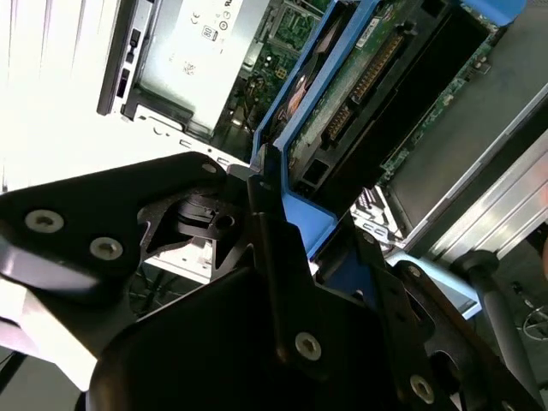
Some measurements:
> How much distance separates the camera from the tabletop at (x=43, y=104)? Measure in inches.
18.9 in
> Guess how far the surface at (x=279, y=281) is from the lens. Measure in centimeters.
7.7 cm
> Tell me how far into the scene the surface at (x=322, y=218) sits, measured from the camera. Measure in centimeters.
13.1 cm
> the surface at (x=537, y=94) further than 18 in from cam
no
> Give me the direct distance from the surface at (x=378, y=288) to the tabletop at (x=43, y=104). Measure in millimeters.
551 mm
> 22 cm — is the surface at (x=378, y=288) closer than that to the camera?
yes
